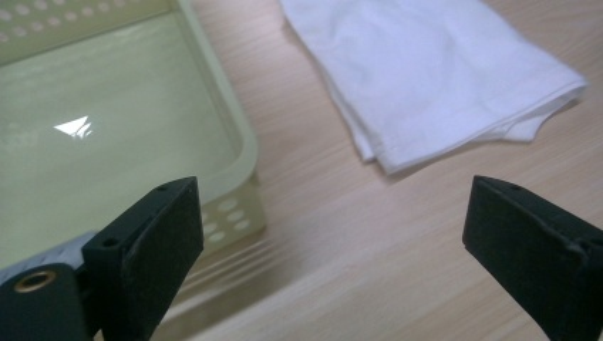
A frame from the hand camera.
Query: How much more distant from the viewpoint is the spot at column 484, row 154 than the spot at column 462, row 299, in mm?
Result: 45
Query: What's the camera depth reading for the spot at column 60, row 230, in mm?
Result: 203
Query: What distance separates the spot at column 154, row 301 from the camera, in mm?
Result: 69
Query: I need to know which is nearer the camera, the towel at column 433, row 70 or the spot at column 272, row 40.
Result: towel at column 433, row 70
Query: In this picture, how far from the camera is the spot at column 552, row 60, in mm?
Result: 233
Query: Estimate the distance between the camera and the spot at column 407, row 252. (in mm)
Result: 183
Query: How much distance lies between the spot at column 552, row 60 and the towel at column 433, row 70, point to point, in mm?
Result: 88
